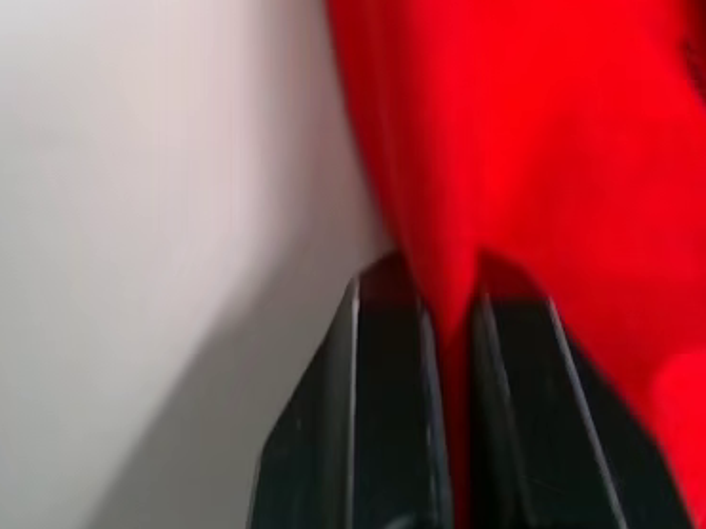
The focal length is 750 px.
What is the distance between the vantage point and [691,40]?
14.7 cm

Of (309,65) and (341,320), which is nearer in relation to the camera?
(341,320)

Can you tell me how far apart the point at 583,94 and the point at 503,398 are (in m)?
0.073

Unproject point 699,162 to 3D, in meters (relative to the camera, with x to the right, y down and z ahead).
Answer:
(0.063, -0.018, 0.131)

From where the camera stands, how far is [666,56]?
0.457 feet

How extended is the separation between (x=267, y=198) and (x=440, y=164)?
0.025 m

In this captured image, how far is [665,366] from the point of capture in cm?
10.3

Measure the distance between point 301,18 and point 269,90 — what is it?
0.55 inches

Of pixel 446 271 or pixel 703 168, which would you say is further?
pixel 703 168

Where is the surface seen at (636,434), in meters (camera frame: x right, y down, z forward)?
(0.025, 0.015, 0.065)

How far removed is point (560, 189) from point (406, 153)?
35mm

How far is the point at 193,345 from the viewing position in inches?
3.43

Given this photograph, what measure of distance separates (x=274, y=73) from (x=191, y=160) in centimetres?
1.9

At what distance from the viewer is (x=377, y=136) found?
9.7 cm

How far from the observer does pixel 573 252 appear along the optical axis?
10.8 cm

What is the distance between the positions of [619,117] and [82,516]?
100 mm

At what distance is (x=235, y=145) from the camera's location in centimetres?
9.7

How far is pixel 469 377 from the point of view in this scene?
0.243 ft

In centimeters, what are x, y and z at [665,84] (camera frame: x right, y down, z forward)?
(5.9, -3.4, 13.5)

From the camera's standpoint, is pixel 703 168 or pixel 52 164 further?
pixel 703 168

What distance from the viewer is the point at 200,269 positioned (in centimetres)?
9.0
